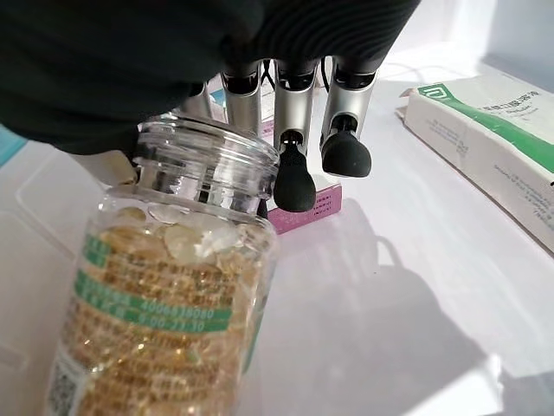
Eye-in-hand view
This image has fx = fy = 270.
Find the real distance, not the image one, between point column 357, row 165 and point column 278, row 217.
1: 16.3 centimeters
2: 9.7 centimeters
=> 2
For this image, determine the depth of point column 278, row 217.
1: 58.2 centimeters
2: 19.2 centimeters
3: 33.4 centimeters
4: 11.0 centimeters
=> 2
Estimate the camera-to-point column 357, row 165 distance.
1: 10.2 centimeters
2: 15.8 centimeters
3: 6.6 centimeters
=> 1
